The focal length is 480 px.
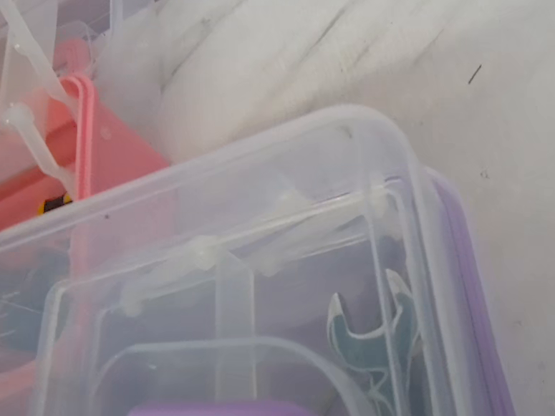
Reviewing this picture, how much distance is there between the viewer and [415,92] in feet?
0.892

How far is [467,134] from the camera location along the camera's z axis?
0.245 m

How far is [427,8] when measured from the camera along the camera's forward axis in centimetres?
29.3

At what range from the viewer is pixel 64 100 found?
0.280 metres

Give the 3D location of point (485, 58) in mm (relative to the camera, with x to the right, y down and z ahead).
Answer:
(117, -78, 258)

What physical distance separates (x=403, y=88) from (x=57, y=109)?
0.184m

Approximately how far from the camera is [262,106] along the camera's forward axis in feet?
1.050

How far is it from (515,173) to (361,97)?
105 mm

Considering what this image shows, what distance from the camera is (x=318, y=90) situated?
306 mm

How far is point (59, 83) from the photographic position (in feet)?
0.926

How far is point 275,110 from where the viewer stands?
0.313m

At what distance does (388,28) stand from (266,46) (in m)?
0.086

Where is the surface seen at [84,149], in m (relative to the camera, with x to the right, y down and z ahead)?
(-0.089, -0.025, 0.261)

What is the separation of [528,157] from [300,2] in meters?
0.195

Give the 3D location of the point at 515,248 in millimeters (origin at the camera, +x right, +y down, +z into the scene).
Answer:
(111, 17, 206)

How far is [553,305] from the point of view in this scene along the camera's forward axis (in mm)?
186
